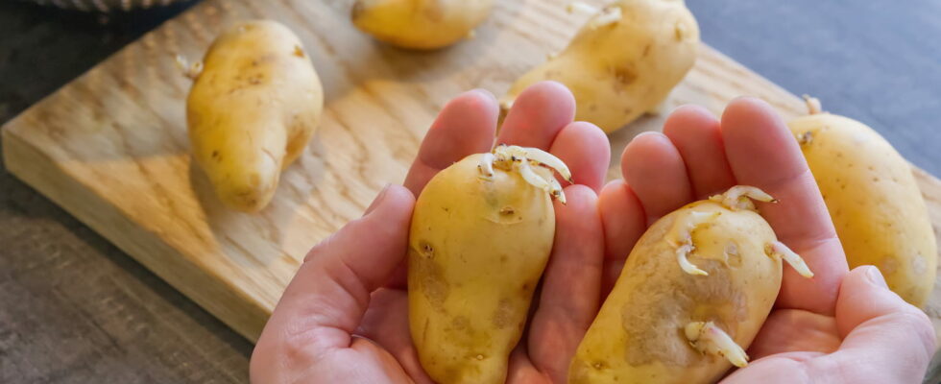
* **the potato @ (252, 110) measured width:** 4.8 centimeters
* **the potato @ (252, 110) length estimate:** 7.0 centimeters
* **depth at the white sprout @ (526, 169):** 41.4 centimeters
